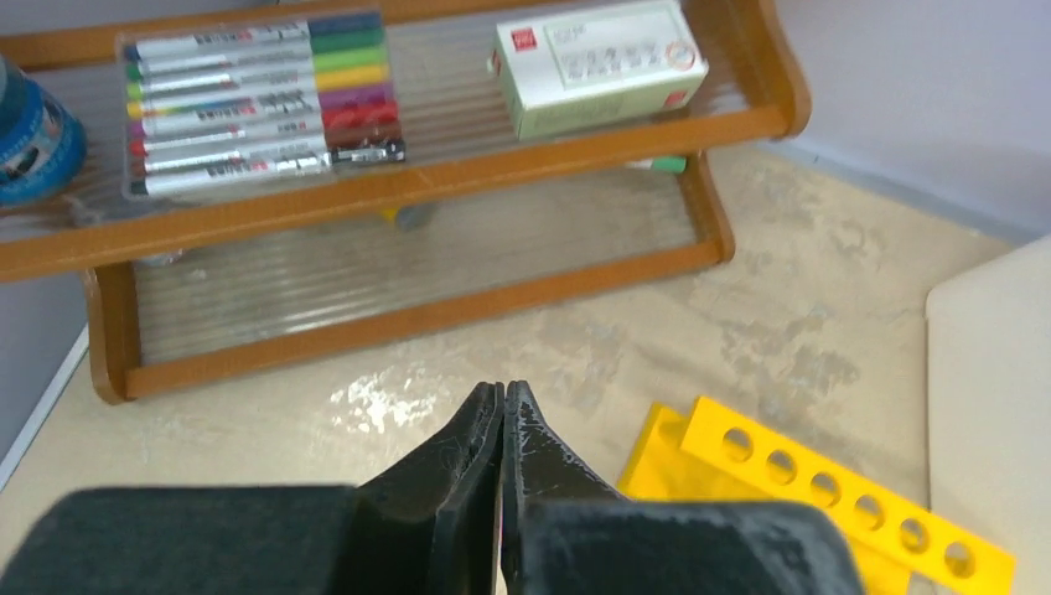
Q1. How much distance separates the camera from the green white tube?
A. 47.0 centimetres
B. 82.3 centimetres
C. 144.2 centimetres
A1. A

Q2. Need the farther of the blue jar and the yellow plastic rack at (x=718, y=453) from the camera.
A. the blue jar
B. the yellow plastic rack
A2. B

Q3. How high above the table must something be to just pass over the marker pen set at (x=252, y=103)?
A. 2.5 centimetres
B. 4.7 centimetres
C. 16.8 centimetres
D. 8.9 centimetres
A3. C

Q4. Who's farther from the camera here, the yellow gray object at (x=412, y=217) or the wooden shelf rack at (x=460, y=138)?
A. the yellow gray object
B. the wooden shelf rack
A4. A

